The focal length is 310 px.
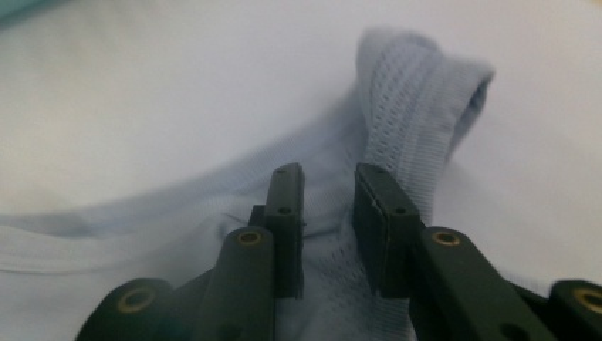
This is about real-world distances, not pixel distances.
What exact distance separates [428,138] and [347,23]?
101 millimetres

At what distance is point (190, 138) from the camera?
0.430 ft

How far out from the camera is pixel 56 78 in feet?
0.465

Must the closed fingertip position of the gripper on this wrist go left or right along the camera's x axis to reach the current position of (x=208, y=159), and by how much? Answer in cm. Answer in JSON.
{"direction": "left", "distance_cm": 4.7}

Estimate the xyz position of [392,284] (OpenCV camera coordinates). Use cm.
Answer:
(2.3, 2.8, 7.6)

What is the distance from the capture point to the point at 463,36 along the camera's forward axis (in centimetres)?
16.2

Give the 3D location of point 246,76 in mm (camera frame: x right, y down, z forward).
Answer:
(-26, -45, 146)

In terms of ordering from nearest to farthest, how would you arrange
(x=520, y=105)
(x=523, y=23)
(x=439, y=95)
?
1. (x=439, y=95)
2. (x=520, y=105)
3. (x=523, y=23)

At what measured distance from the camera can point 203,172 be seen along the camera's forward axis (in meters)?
0.125

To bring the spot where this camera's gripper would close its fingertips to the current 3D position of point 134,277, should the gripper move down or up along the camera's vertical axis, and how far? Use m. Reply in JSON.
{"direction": "down", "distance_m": 0.025}

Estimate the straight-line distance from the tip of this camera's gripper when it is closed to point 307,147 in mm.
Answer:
17

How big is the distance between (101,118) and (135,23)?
0.193 feet

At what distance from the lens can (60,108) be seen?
0.135 metres

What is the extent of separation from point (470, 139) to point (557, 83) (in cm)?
6.1

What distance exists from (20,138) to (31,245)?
0.208 feet

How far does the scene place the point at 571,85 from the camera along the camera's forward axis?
0.150 metres

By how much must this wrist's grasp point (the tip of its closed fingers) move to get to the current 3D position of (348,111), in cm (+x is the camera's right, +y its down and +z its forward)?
(1.1, -3.1, 1.7)

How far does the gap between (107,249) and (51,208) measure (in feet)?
0.146

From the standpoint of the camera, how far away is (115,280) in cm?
9.0

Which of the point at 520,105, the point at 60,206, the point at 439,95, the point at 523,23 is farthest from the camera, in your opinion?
the point at 523,23

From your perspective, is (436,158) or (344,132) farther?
(344,132)

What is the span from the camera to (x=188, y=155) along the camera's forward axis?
0.128 meters

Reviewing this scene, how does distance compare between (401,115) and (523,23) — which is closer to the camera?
(401,115)

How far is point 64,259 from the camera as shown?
91mm

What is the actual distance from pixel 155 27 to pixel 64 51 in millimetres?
44

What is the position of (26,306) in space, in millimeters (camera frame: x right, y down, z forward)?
(-77, 38, 86)

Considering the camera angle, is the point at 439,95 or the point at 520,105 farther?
the point at 520,105
